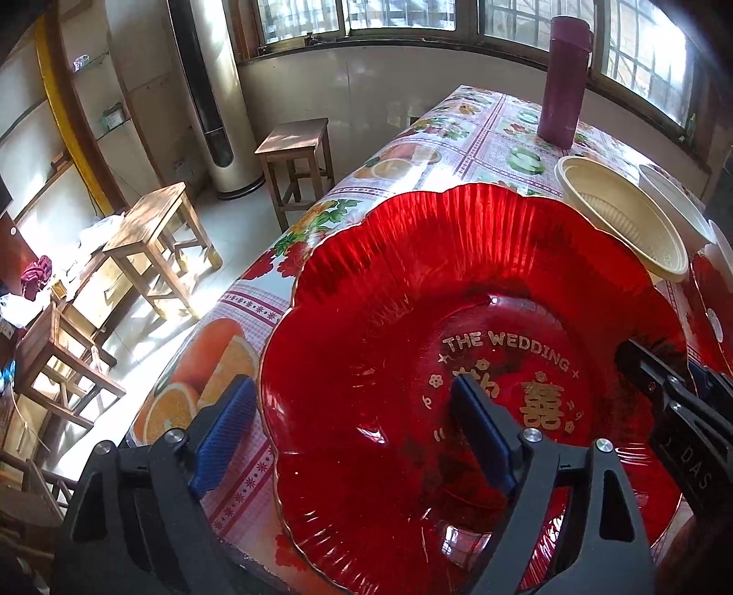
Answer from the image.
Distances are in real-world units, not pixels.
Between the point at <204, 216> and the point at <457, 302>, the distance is 181.7 centimetres.
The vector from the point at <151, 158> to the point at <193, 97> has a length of 43.5 centimetres.
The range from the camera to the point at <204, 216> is 156.9 centimetres.
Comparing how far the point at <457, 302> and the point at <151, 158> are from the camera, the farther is the point at <151, 158>.
